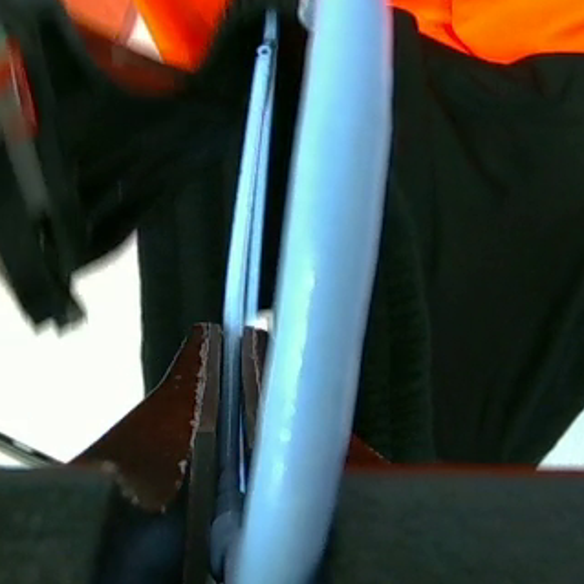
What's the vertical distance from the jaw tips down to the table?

~35.9cm

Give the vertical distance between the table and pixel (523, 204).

~2.8cm

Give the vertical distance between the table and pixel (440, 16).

~4.1cm

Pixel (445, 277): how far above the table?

~4.0cm

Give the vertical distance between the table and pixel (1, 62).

~39.5cm

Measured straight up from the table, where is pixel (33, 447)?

~0.0cm

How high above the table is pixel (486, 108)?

~3.6cm

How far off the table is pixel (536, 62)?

~3.4cm

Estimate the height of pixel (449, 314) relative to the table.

~3.7cm

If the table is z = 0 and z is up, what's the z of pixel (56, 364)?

~0.0cm

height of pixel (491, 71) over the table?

~3.5cm

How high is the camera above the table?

~50.4cm

